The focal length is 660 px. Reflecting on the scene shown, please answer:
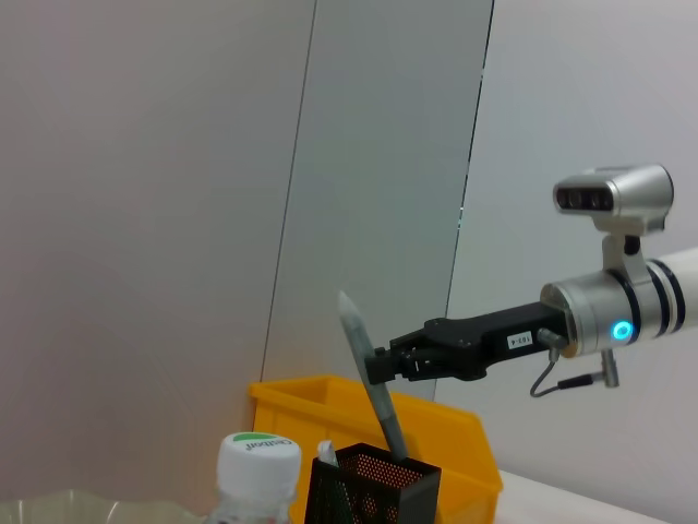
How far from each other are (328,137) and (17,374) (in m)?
0.39

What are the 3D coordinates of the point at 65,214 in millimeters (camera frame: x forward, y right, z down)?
(473, -195, -35)

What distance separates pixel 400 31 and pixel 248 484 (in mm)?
670

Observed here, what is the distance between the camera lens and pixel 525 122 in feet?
3.19

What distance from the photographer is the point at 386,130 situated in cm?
80.1

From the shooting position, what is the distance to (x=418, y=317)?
937 mm

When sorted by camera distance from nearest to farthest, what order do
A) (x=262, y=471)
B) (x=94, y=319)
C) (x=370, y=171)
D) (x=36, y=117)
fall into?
(x=262, y=471), (x=36, y=117), (x=94, y=319), (x=370, y=171)

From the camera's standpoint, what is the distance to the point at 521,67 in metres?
0.98

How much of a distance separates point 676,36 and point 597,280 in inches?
21.46

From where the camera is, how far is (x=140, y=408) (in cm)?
55.1

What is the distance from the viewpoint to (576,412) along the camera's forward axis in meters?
0.91

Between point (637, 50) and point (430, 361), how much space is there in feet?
2.06

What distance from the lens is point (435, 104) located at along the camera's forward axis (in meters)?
0.89

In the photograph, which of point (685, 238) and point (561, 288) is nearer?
point (561, 288)

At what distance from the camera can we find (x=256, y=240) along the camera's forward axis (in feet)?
2.09

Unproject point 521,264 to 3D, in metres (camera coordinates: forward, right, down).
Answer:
(0.959, 0.260, 0.001)

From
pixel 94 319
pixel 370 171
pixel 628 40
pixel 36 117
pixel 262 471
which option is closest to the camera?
pixel 262 471

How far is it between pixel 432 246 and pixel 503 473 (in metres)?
0.33

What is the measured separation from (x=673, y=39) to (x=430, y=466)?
27.24 inches

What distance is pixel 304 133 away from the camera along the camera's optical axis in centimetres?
67.5

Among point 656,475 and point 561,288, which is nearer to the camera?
point 561,288

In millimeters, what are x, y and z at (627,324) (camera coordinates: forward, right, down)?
(498, 213, 45)

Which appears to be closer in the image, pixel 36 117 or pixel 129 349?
pixel 36 117
